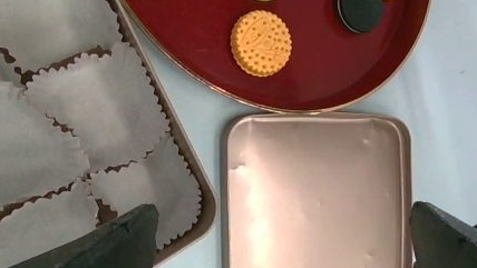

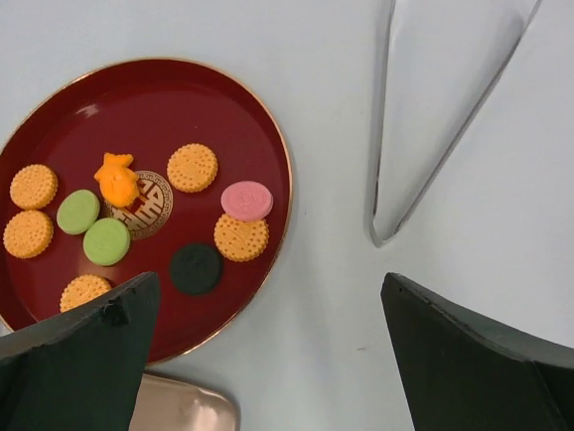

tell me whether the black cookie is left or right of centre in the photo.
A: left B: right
A
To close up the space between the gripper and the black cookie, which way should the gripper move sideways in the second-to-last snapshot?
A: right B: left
A
